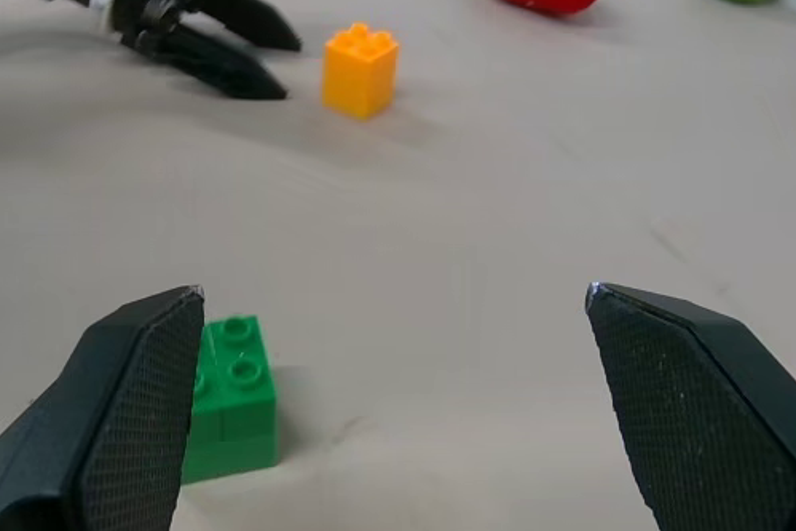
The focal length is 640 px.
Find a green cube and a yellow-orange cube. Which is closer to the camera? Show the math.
Green cube: at (233, 437), depth ~ 17.6 cm
Yellow-orange cube: at (361, 62), depth ~ 33.7 cm
Comparison: 17.6 < 33.7
Answer: green cube
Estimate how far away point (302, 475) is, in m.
0.191
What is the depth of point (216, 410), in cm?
16.6
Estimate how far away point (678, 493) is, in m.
0.077
